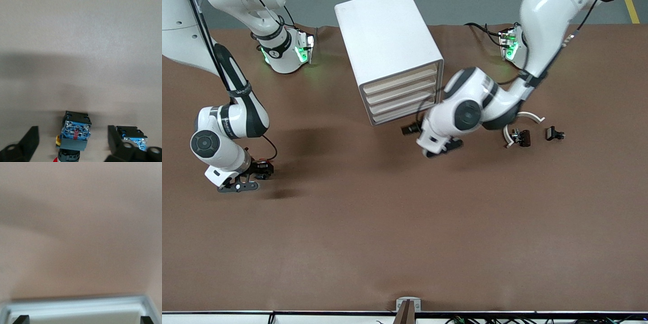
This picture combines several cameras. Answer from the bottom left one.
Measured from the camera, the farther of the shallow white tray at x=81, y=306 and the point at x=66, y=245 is the shallow white tray at x=81, y=306.
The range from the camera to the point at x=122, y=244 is 30.9 cm.
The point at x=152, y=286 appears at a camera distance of 37.0 cm.
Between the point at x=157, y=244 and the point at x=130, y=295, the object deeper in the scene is the point at x=130, y=295.
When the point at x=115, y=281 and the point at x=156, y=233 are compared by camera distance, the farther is the point at x=115, y=281.
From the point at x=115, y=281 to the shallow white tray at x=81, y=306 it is 8.4 cm.
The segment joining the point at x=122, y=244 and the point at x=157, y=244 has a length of 6.3 cm.
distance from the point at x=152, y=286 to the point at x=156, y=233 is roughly 12.8 cm
